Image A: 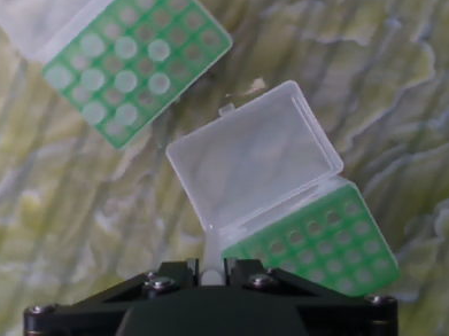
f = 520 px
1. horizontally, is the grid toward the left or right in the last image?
left
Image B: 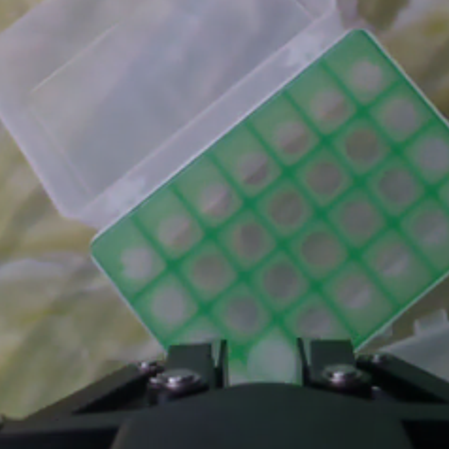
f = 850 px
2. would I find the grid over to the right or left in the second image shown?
right
